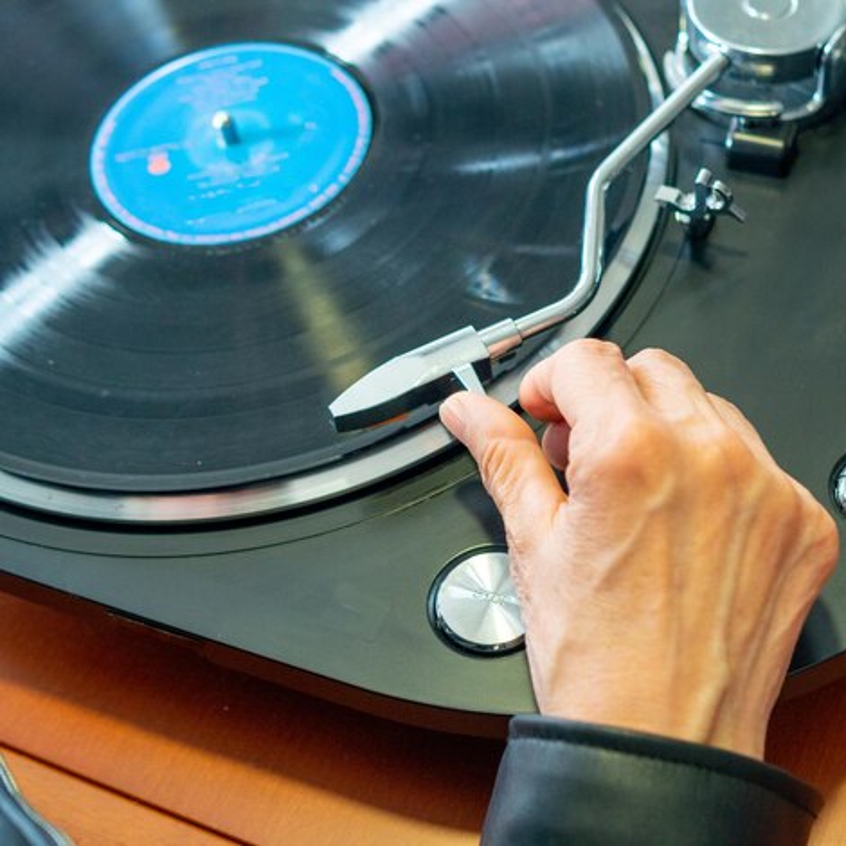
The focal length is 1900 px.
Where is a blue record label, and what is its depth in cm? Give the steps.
Location: (231, 144)
Edges: (94, 180), (368, 105)
Size in the image = √((368 - 94)² + (180 - 105)²) = 284 px
Physical size ≈ 10.1 cm
Distance from the camera = focal length · physical size / size in the image = 1900 · 10.1 / 284 = 67.6 cm
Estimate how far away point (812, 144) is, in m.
0.630
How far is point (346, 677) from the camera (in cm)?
52.2
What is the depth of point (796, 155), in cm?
62.8
